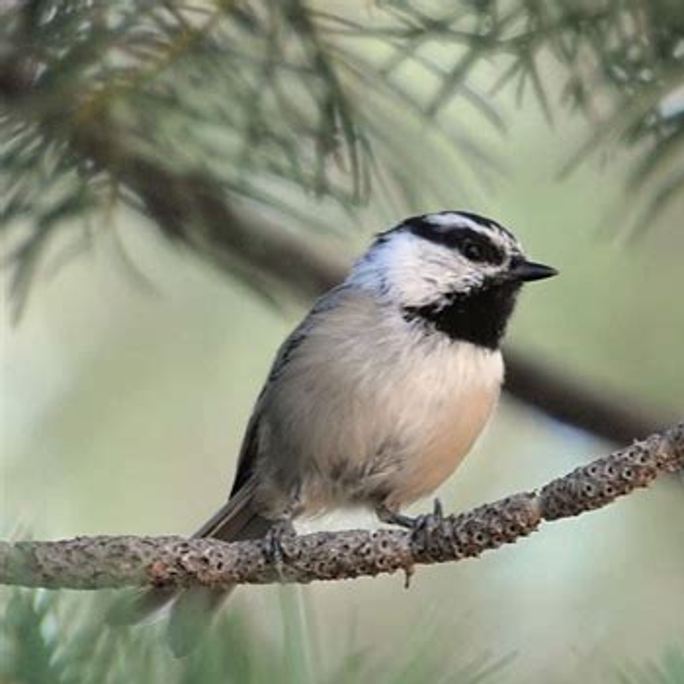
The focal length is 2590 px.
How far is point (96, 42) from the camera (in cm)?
42.2
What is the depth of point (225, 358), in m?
0.648
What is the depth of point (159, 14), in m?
0.422
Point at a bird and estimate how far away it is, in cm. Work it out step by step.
Position in the image: (372, 391)
Edges: (169, 638), (505, 227)
Apparent span = √((505 − 169)² + (638 − 227)²) = 531 px
Physical span ≈ 11.1 cm
Depth = focal length × physical span ÷ apparent span = 2590 × 11.1 ÷ 531 = 54.1 cm
